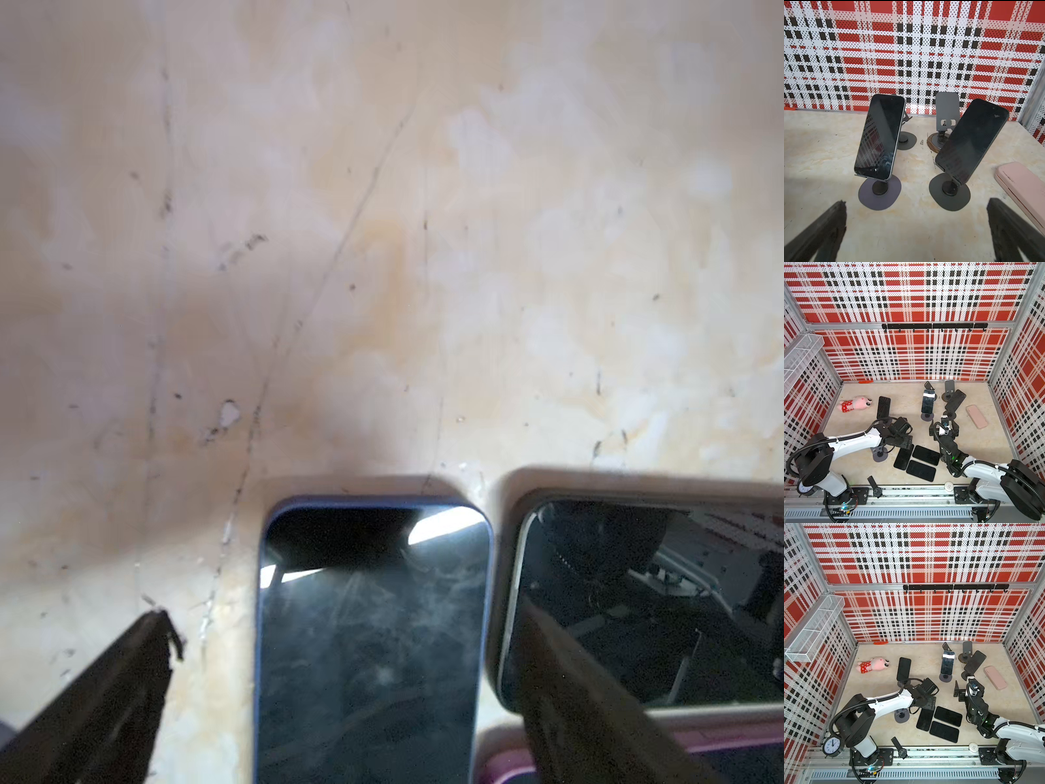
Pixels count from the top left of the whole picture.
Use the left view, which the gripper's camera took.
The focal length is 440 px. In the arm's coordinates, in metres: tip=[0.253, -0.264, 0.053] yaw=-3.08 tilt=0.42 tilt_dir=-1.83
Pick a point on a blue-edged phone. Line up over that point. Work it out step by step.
Blue-edged phone: at (371, 645)
Where the gripper would land: (320, 561)
Gap right in the picture ≈ 0.016 m
Gap up in the picture ≈ -0.027 m
Picture right, in the arm's axes = (cos(yaw), sin(yaw)) = (cos(-3.08), sin(-3.08)) = (-0.998, -0.062)
Picture up, in the arm's axes = (-sin(yaw), cos(yaw)) = (0.062, -0.998)
Move = gap right × picture right + gap up × picture up = 0.016 × (-0.998, -0.062) + (-0.027) × (0.062, -0.998) = (-0.018, 0.026) m
New position = tip + move = (0.253, -0.264) + (-0.018, 0.026) = (0.235, -0.238) m
Length of the move = √((-0.018)² + 0.026²) = 0.032 m
Lined up before moving (within 0.02 m)? 0.032 ≥ 0.02, so no
